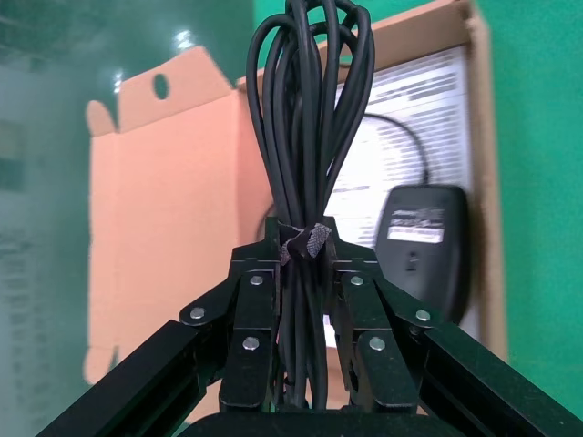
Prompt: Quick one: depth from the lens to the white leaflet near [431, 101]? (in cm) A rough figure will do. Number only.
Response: 25

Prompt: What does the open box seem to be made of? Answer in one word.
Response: Cardboard

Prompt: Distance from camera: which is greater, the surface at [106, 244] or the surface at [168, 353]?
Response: surface at [106, 244]

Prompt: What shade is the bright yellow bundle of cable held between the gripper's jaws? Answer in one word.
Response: Black

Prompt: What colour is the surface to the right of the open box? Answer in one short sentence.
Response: The surface is green.

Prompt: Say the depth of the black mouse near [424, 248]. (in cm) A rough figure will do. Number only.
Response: 23

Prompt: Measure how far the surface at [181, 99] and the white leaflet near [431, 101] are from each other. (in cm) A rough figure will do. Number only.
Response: 20

